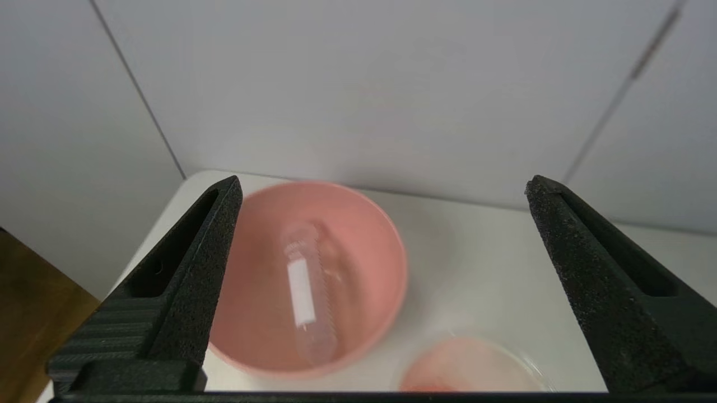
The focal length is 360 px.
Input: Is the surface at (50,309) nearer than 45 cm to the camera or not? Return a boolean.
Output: false
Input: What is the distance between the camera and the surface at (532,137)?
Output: 30.7 cm
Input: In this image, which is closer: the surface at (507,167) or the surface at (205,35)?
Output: the surface at (205,35)
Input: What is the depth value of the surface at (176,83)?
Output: 31.9 cm
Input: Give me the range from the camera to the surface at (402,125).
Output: 32.0 cm
